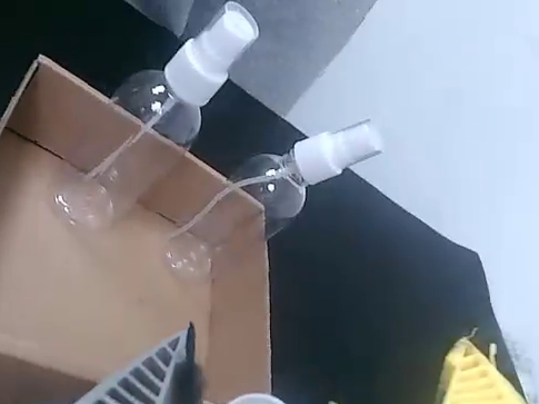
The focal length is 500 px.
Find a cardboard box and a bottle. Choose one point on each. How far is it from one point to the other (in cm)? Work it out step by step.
Cardboard box: at (35, 305), depth ≈ 25.1 cm
Bottle: at (166, 99), depth ≈ 23.5 cm
Gap in the image plane ≈ 11.8 cm
Depth gap = 25.1 - 23.5 = 1.6 cm
Distance = √(gap in the image plane² + depth gap²) = √(11.8² + 1.6²) = 11.9 cm
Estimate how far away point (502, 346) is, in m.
0.716
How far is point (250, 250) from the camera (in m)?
0.332
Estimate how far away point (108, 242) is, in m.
0.303
